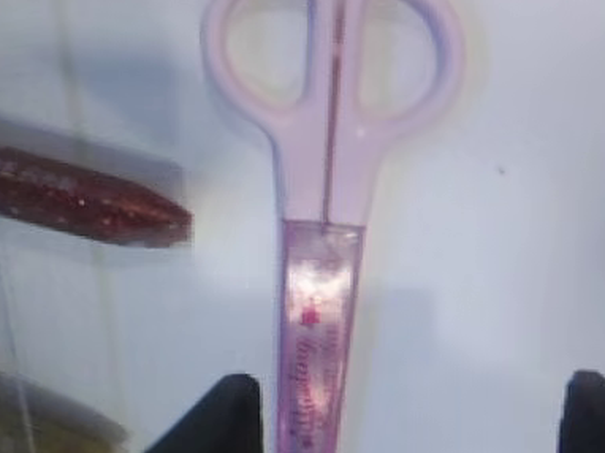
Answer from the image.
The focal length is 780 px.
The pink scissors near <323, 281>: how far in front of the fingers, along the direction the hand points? About 5.5 cm
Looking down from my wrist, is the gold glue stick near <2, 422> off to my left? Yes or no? Yes
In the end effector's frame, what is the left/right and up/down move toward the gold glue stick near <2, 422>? 9.0 cm left; 3.1 cm down
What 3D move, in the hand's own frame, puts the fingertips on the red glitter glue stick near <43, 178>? 7.4 cm left; 2.4 cm up; 4.9 cm forward
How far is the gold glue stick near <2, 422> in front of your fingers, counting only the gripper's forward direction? About 4.5 cm
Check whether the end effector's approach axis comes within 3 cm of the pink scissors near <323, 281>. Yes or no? Yes
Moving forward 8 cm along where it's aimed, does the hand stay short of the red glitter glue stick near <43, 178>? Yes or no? No
